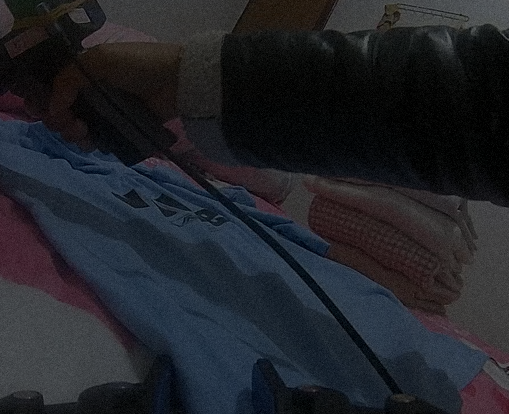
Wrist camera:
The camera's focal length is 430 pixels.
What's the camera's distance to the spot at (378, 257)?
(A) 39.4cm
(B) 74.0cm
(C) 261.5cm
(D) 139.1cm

B

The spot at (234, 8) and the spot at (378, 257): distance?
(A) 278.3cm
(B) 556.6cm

A

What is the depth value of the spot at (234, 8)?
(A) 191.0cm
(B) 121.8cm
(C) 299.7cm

C

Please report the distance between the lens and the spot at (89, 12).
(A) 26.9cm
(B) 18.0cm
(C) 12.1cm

A

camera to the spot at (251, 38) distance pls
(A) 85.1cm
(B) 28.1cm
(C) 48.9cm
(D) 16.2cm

B

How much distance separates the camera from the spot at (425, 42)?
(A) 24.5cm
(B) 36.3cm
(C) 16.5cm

A

